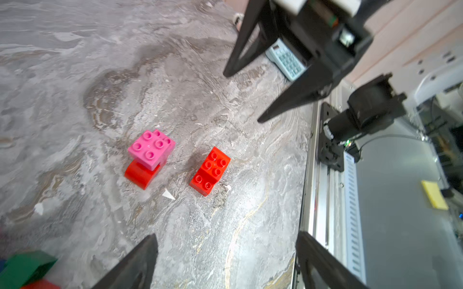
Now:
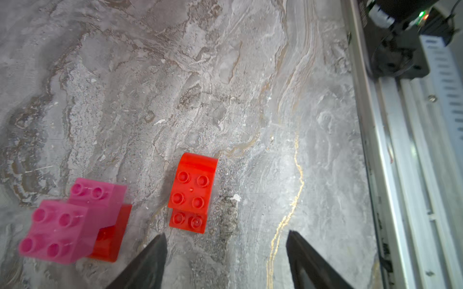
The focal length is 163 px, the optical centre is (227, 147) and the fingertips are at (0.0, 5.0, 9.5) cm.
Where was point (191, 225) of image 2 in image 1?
[205, 186]
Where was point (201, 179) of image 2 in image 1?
[222, 161]
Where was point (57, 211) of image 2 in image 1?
[153, 138]
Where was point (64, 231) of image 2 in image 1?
[155, 149]
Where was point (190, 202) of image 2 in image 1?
[213, 170]
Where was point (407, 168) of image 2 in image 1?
[321, 215]
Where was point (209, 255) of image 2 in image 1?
[203, 212]
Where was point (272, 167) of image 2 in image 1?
[253, 180]
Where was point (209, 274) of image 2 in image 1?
[199, 224]
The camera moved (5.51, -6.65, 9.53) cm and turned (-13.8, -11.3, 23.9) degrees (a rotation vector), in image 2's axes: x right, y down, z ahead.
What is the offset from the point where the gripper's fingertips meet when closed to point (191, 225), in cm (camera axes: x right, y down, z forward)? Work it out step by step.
Match in image 1: (205, 186)
Lens distortion: small
Without the rotation = (205, 186) rotated by (13.8, 11.3, -23.9) degrees = (246, 146)
Shift in y = 146 - 225 = -79 px
Pixels from centre = 146 - 147 = -1 px
Depth = (focal length * move down - pixels from centre * move ahead) / shift = (163 * (-6.65) - (-1) * 9.53) / (-79) = (-1083.95 - (-9.53)) / (-79) = -1074.42 / (-79) = 13.6 cm
Right of the camera ≈ -2.9 cm
Down from the camera ≈ 6.0 cm
From the fingertips = (right, down, depth) - fingertips = (-2.9, 6.0, 13.6) - (0.0, 5.0, 9.5) = (-2.9, 1.0, 4.1) cm
Between the fingers? no
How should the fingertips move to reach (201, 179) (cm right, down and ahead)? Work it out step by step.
Match in image 1: (222, 161)
Lens distortion: small
Without the rotation = (222, 161) rotated by (13.8, 11.3, -23.9) degrees = (252, 116)
Shift in y = 116 - 179 = -63 px
Pixels from centre = 116 - 147 = -31 px
Depth = (focal length * move down - pixels from centre * move ahead) / shift = (163 * (-6.65) - (-31) * 9.53) / (-63) = (-1083.95 - (-295.43)) / (-63) = -788.52 / (-63) = 12.5 cm
Right of the camera ≈ -2.0 cm
Down from the camera ≈ 2.3 cm
From the fingertips = (right, down, depth) - fingertips = (-2.0, 2.3, 12.5) - (0.0, 5.0, 9.5) = (-2.0, -2.7, 3.0) cm
Between the fingers? no
